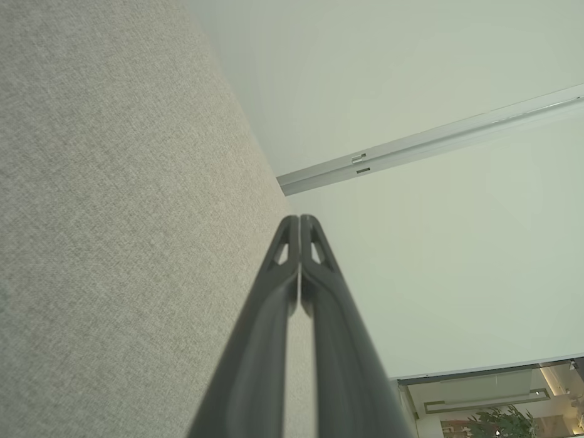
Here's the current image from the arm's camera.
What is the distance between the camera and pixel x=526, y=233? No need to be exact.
32 inches.

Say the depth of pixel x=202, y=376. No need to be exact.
8 inches.

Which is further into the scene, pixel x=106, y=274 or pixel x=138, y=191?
Pixel x=138, y=191.

